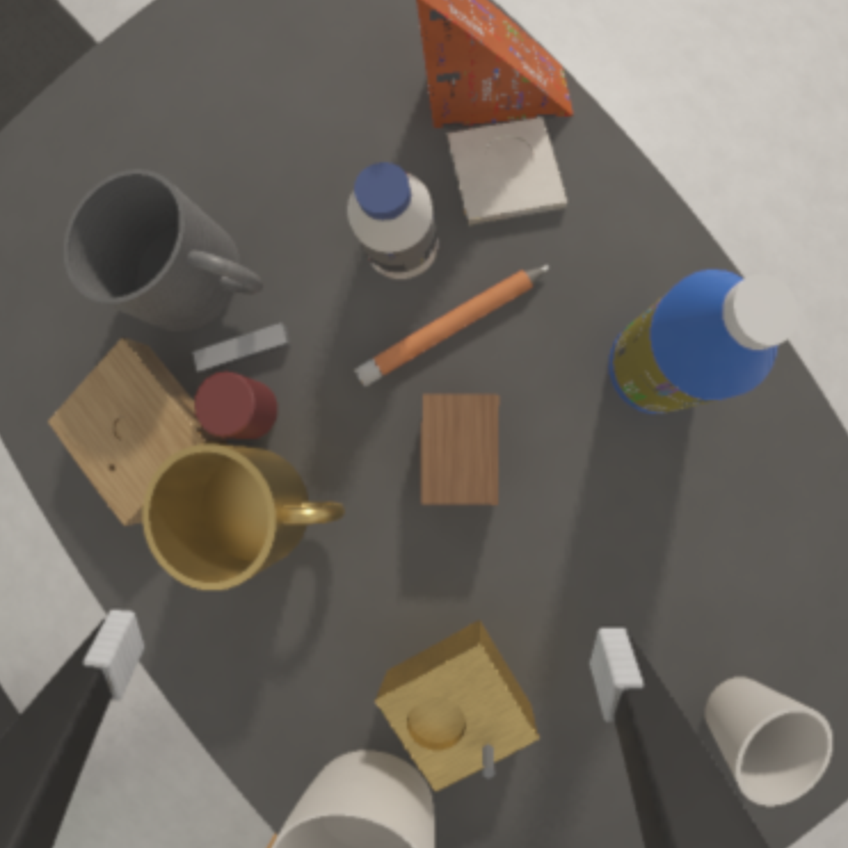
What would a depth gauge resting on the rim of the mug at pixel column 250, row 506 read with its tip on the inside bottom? 0.079 m
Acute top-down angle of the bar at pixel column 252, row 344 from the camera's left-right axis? 15 deg
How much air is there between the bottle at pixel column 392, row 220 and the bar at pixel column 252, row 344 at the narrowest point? 0.071 m
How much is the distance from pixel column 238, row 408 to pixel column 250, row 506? 0.079 m
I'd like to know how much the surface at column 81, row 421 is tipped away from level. 0 deg
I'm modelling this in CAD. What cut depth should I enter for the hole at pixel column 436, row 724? 0.012 m
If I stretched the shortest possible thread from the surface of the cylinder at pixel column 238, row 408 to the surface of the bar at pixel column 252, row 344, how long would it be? 0.015 m
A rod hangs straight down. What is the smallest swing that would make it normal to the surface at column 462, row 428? 0 deg
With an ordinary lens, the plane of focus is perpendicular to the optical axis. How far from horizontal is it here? 5 deg
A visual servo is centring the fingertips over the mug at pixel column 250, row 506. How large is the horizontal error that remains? 0.126 m
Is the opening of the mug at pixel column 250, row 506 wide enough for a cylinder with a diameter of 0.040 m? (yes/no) Yes
